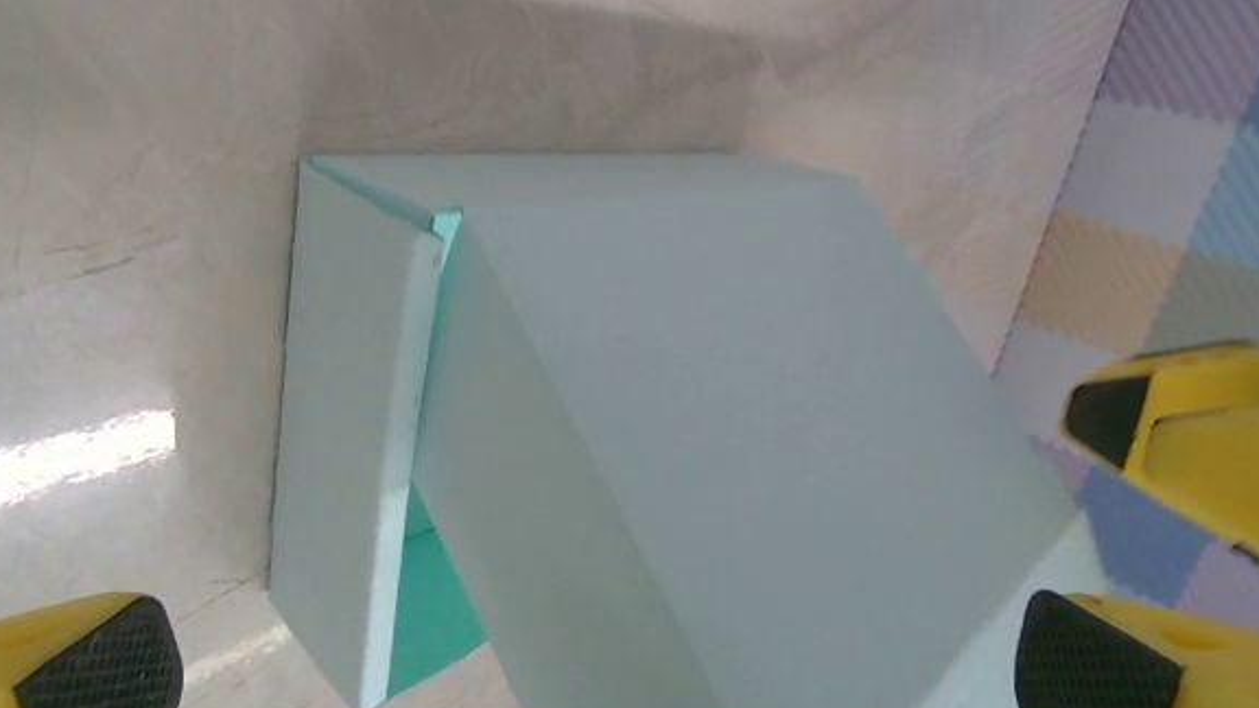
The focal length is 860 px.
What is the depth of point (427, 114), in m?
0.175
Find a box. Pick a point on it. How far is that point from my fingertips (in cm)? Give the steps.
Where the fingertips would meet: pixel (598, 640), depth ≈ 9.3 cm
Box: pixel (689, 444), depth ≈ 14.0 cm
Ahead = object depth − fingertip depth = 14.0 − 9.3 = 4.7 cm
Right of the fingertips ≈ 1.5 cm
Down from the fingertips ≈ -1.4 cm
Total distance = √(ahead² + right² + down²) = √(4.7² + 1.5² + (-1.4)²) = 5.1 cm
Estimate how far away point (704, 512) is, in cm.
13.5
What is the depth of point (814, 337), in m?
0.179
